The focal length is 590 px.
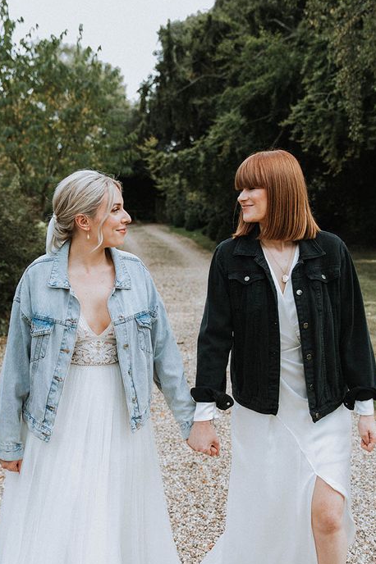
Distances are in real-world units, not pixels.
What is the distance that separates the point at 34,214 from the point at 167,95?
13276mm

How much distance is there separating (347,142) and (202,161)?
5210 mm

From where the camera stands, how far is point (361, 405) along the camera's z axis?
2.58 meters

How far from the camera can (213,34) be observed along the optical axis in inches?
887

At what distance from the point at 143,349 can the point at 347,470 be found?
1.02 meters

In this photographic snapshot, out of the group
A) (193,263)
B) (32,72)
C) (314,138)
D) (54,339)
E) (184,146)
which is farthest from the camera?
(184,146)

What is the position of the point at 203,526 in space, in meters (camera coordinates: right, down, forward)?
(0.10, 1.61, 3.78)

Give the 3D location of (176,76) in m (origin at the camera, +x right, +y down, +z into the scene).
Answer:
(-0.48, -7.80, 23.13)

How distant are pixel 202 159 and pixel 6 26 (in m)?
8.90

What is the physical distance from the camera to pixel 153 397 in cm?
675

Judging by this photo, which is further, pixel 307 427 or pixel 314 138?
pixel 314 138

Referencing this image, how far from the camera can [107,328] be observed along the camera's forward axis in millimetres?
2373

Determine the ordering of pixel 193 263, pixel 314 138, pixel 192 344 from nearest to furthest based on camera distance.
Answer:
pixel 192 344 → pixel 314 138 → pixel 193 263

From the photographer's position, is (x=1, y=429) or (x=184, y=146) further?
(x=184, y=146)

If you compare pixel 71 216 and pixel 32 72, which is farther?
pixel 32 72

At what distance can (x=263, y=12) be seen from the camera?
69.5ft

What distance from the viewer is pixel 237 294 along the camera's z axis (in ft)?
8.48

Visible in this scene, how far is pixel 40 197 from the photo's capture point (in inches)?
550

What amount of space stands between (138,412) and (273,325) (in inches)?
26.7

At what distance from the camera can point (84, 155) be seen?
13.9 meters

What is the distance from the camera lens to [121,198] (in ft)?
8.19

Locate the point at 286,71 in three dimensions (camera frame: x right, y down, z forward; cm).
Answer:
(286, -616, 1806)

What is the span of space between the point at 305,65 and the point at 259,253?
50.8 feet
